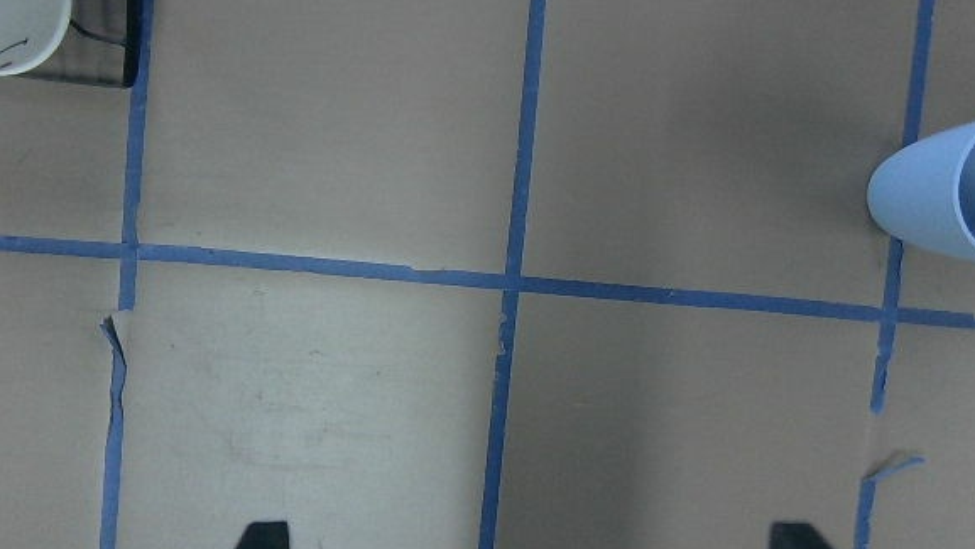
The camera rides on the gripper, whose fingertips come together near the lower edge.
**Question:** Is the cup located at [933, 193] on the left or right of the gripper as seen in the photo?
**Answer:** right

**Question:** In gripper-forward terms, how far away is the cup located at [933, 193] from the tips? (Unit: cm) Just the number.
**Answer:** 25.9

